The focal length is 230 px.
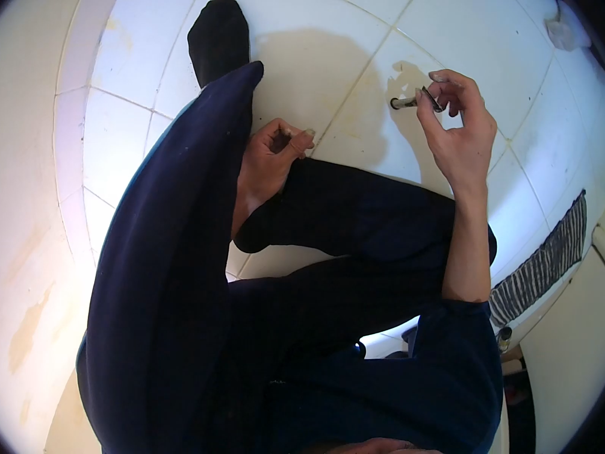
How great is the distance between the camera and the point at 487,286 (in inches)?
10.12

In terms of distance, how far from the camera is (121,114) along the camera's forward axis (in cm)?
31.5

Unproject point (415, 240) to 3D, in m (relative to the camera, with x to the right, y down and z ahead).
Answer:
(0.183, 0.022, 0.344)

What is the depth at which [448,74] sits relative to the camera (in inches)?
5.95

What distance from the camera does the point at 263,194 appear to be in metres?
0.286

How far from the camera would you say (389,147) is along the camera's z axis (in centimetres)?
32.9

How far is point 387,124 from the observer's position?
30.9 cm

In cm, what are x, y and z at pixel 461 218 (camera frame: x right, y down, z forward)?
(19.1, -0.9, 23.0)

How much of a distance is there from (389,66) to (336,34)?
0.088 metres

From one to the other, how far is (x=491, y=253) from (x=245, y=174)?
0.438 meters

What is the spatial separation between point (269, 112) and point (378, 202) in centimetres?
21.8

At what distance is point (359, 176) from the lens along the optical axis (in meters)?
0.355

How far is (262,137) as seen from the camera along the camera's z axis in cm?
27.3

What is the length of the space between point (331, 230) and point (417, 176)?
174 mm

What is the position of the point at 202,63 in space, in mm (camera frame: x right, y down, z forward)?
(-138, -235, 247)

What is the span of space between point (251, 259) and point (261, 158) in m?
0.290

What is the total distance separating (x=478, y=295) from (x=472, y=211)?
14.3cm

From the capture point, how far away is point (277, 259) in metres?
0.497
